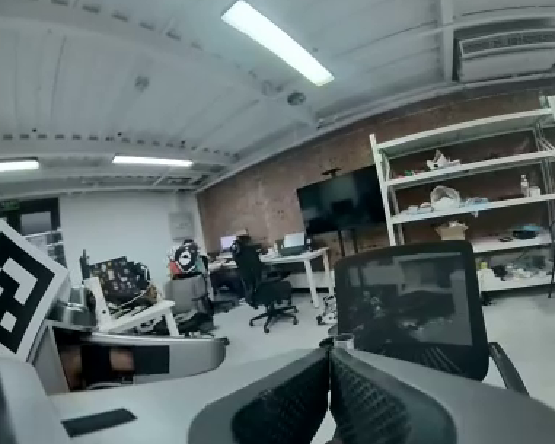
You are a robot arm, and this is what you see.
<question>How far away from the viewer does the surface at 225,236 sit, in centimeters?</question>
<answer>537.5cm</answer>
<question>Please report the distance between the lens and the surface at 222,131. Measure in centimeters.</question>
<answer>389.6cm</answer>
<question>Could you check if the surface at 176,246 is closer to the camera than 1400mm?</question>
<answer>no</answer>
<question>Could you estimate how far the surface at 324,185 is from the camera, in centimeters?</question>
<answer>314.7cm</answer>
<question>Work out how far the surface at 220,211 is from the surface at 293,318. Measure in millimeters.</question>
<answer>3503mm</answer>
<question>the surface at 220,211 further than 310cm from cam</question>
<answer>yes</answer>
